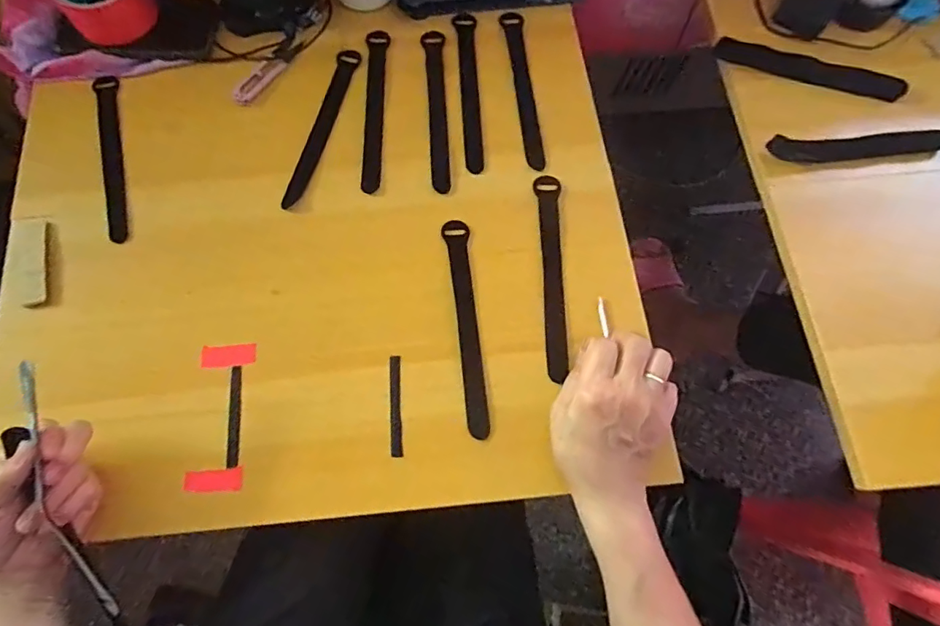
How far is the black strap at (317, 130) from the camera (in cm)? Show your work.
Edges: (352, 50), (290, 209)
True size ≈ 17.6 cm
Size in pixels = √((352 - 290)² + (209 - 50)²) = 171 px
Focal length ≈ 500 px
Distance from the camera = focal length × true size / size in pixels = 500 × 17.6 / 171 = 51.5 cm
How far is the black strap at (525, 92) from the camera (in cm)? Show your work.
Edges: (510, 12), (535, 171)
True size ≈ 17.0 cm
Size in pixels = √((535 - 510)² + (171 - 12)²) = 161 px
Distance from the camera = focal length × true size / size in pixels = 500 × 17.0 / 161 = 52.8 cm
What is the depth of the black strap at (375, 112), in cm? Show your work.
Edges: (378, 30), (372, 194)
True size ≈ 17.2 cm
Size in pixels = √((378 - 372)² + (194 - 30)²) = 164 px
Distance from the camera = focal length × true size / size in pixels = 500 × 17.2 / 164 = 52.4 cm
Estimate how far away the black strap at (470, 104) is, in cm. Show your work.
Edges: (463, 13), (473, 173)
True size ≈ 17.0 cm
Size in pixels = √((473 - 463)² + (173 - 13)²) = 160 px
Distance from the camera = focal length × true size / size in pixels = 500 × 17.0 / 160 = 53.1 cm
